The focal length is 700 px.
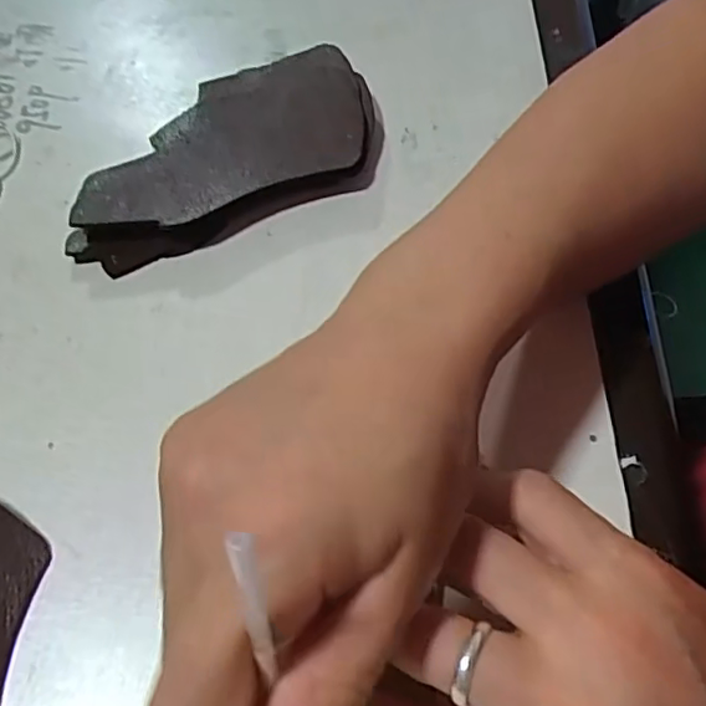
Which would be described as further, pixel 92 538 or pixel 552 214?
pixel 92 538

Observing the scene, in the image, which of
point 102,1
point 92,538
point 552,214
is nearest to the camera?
point 552,214

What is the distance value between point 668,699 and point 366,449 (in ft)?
0.302

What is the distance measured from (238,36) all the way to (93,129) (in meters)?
0.111

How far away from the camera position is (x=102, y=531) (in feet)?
0.830

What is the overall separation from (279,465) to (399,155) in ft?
0.786

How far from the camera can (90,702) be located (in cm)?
22.3

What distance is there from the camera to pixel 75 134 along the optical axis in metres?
0.374

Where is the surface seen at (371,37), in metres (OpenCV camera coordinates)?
(0.010, -0.183, 0.406)

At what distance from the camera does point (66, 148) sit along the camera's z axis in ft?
1.211

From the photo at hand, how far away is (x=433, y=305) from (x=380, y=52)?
255 mm

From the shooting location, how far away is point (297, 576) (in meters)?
0.146

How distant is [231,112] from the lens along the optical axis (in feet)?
1.159

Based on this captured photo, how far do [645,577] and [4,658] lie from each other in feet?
0.654

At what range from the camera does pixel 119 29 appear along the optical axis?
431 mm

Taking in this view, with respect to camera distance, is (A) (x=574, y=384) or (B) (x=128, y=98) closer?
(A) (x=574, y=384)

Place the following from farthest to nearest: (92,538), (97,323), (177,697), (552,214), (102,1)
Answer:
(102,1), (97,323), (92,538), (552,214), (177,697)

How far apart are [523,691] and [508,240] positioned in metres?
0.122

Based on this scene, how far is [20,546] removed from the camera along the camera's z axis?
0.246 meters

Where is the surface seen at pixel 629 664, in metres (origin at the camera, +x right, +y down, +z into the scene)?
(0.066, 0.075, 0.168)

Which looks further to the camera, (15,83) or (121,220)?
(15,83)

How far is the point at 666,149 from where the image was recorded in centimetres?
24.6

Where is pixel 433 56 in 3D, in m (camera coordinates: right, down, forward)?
(0.045, -0.168, 0.396)
